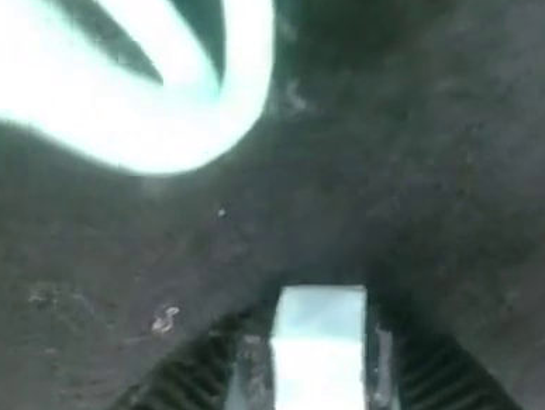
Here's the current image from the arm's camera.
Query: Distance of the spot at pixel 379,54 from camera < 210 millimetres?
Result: Yes.
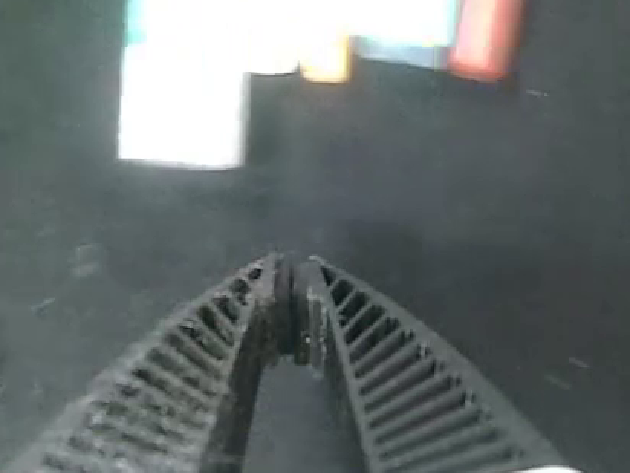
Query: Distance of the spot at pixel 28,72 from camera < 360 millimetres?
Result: Yes.
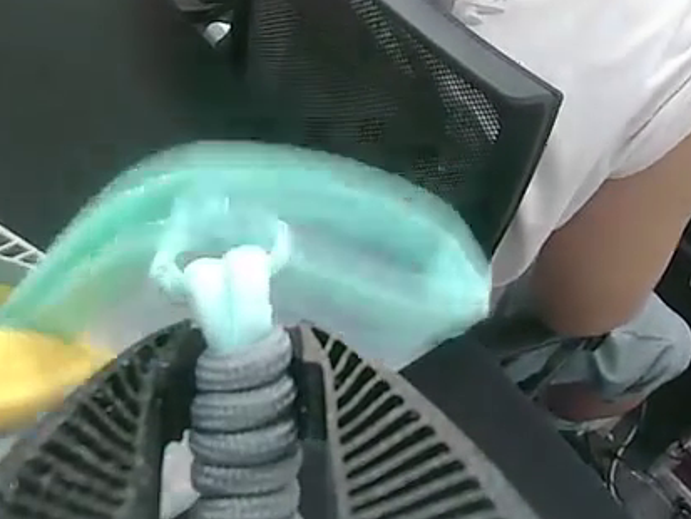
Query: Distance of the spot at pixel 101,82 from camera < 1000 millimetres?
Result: Yes.
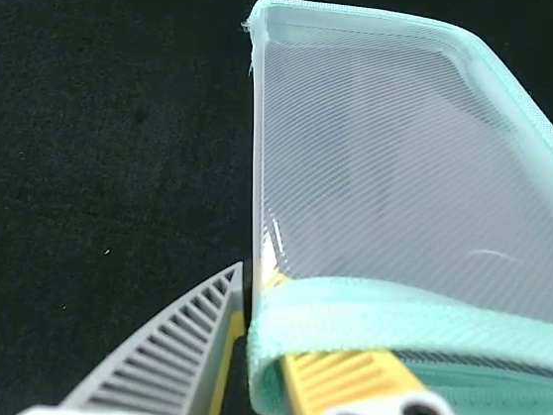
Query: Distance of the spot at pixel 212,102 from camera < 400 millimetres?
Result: Yes.
